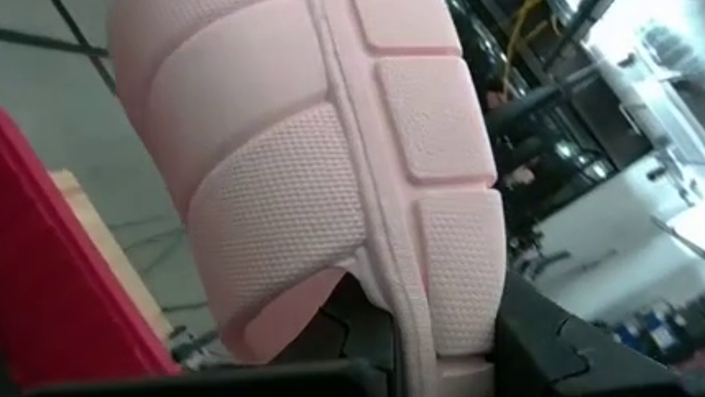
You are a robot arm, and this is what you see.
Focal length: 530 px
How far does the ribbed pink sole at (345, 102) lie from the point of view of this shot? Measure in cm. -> Around 8.7cm.
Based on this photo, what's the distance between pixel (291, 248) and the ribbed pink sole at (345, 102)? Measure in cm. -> Around 2.5cm.
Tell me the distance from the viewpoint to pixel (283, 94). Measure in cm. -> Around 8.8cm.
